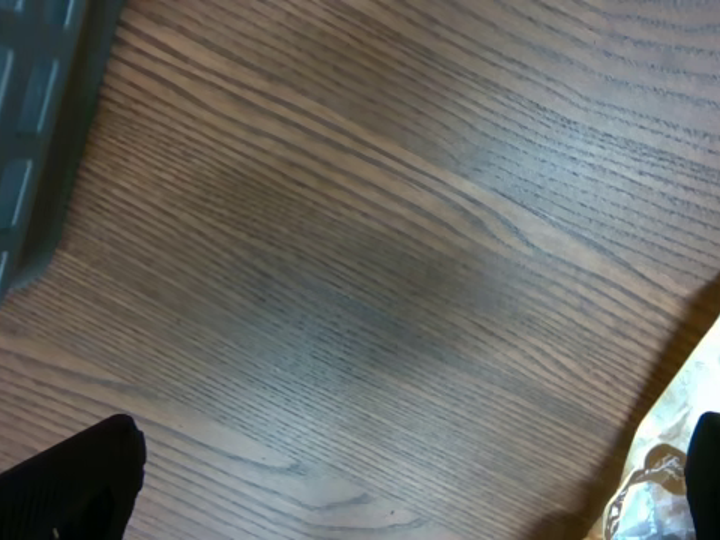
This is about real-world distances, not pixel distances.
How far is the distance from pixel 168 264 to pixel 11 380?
10.9cm

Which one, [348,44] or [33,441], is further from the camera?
[33,441]

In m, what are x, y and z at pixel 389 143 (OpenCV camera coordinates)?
(0.013, -0.054, 0.209)

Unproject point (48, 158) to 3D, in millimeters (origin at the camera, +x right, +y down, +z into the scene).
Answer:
(-126, -46, 208)

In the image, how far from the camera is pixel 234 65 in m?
0.211

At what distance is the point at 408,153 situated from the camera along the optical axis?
0.209m

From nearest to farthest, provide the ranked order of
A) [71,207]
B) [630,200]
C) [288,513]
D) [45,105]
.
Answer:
[45,105]
[630,200]
[71,207]
[288,513]

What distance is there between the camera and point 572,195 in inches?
8.01

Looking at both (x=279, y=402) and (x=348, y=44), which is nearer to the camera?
(x=348, y=44)

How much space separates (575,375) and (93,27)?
25.3 centimetres

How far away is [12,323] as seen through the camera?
0.830 feet

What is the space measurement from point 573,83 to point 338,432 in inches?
7.59

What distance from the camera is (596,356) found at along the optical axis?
21.7 cm

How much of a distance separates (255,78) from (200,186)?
5.3 cm

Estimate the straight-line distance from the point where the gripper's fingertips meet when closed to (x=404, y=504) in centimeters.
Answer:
17.7

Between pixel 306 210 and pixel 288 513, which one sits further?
pixel 288 513

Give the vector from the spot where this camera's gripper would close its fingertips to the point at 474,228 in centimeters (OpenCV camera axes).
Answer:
(4.4, -5.2, 11.7)

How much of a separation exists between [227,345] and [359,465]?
89 millimetres

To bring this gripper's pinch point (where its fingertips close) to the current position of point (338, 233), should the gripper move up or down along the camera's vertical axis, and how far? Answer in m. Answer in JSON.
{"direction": "up", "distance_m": 0.051}

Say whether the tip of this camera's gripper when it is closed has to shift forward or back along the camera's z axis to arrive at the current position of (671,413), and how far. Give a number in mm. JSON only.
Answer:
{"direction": "back", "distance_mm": 19}

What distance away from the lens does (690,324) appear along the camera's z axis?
0.684ft

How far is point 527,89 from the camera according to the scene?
197mm

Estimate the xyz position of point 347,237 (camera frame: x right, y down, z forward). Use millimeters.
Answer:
(-5, -14, 221)

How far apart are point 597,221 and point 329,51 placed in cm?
13.5

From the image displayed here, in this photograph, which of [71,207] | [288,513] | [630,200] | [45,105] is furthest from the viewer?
[288,513]

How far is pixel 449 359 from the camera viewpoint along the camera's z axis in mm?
227

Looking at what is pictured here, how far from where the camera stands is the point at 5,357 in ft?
0.848
